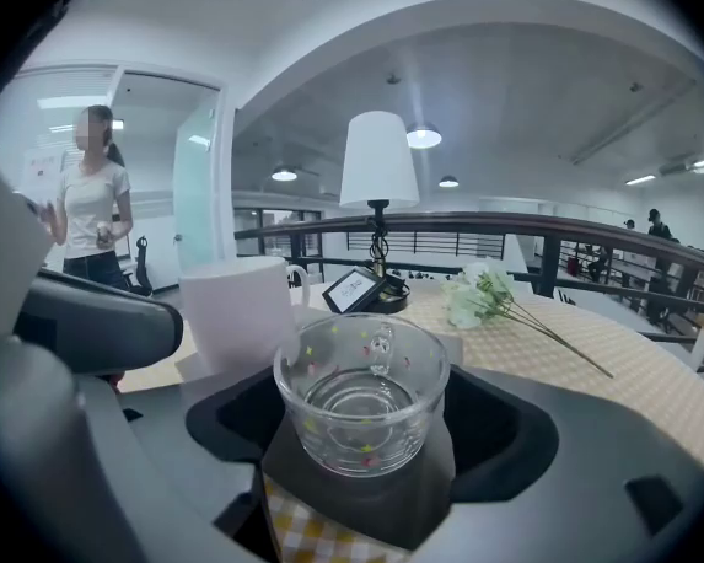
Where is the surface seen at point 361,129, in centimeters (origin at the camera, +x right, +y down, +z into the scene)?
(1.5, -26.7, 27.0)

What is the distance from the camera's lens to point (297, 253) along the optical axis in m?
1.179

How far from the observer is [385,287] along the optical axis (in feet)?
1.042

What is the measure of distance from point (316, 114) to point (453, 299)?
151.07 inches

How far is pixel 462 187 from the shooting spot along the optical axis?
4.100 meters

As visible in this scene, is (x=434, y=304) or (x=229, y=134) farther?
(x=229, y=134)

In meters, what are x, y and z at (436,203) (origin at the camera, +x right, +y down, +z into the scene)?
(2.416, -2.239, 4.746)

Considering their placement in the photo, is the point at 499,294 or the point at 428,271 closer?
the point at 499,294

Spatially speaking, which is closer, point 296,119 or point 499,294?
point 499,294

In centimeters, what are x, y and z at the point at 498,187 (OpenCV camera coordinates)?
(365.9, -236.7, 357.1)

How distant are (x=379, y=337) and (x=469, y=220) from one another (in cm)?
69.0

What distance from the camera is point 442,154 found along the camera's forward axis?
11.957ft

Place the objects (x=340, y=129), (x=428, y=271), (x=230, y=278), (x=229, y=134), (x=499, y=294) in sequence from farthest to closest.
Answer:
1. (x=340, y=129)
2. (x=229, y=134)
3. (x=428, y=271)
4. (x=499, y=294)
5. (x=230, y=278)

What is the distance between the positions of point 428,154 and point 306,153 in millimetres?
2951

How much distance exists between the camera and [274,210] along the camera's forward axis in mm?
4940

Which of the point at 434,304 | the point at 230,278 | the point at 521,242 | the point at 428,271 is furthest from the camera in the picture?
the point at 521,242

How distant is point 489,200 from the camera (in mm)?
4041

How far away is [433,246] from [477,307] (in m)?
5.526

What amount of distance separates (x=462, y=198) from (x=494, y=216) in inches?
197.81

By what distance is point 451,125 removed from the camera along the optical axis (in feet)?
8.653

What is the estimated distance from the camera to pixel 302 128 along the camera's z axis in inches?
114.61

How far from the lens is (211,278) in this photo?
0.095 metres

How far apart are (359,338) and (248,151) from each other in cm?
486.6
